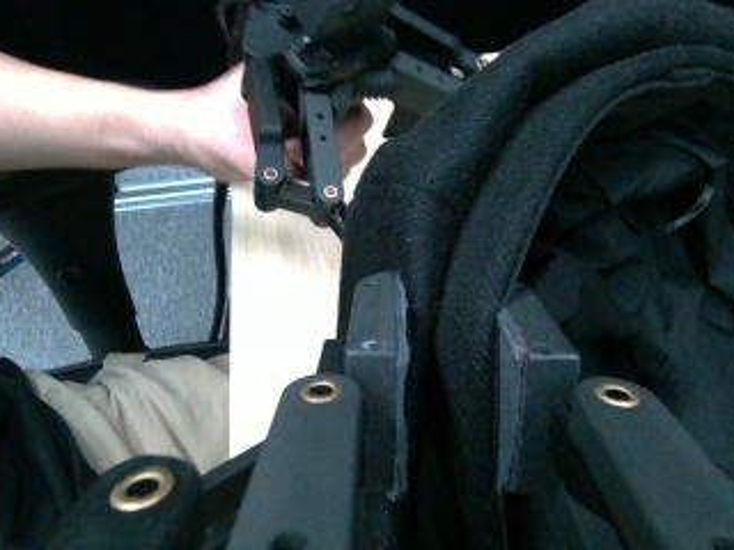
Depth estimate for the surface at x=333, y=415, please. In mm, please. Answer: 63 millimetres
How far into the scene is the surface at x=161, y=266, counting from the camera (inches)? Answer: 47.1 inches
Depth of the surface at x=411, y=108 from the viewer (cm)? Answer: 23.2 centimetres
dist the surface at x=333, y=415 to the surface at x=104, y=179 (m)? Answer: 0.419 metres
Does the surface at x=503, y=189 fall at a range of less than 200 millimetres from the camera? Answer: yes
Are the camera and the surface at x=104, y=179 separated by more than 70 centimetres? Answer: no
